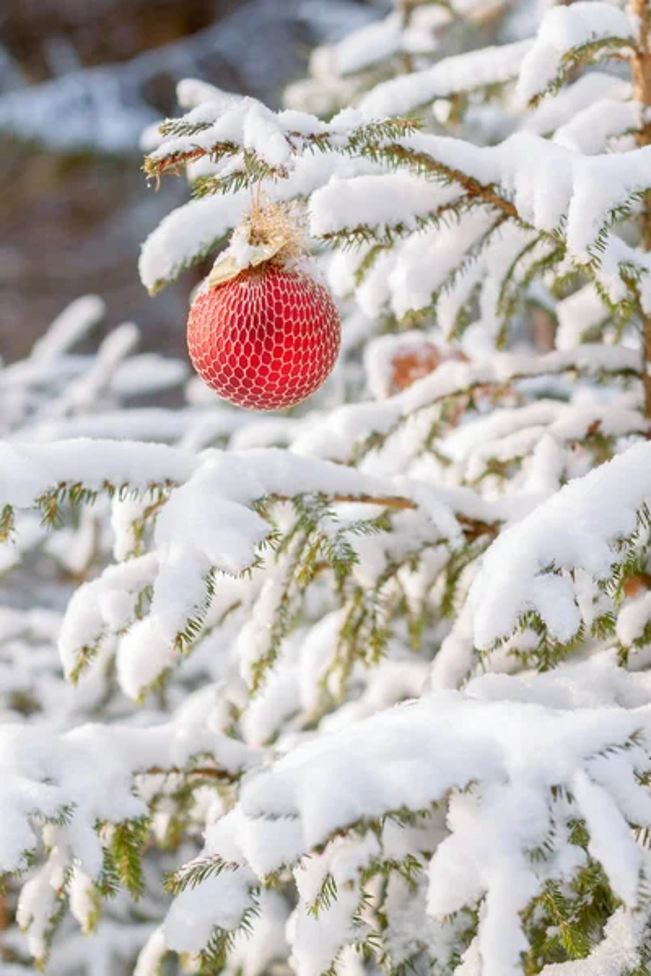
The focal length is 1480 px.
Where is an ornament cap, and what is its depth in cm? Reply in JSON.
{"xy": [253, 256], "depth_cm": 69.6}
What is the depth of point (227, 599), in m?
0.938
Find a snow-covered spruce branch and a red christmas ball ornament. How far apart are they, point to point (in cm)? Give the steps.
Snow-covered spruce branch: pixel (453, 384), depth ≈ 96.6 cm
Red christmas ball ornament: pixel (264, 332), depth ≈ 69.0 cm
Difference in the image plane ≈ 11.2 cm
Depth difference = 96.6 − 69.0 = 27.6 cm
Total distance = √(difference in the image plane² + depth difference²) = √(11.2² + 27.6²) = 29.8 cm
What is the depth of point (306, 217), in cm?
75.4
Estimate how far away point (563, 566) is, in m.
0.683
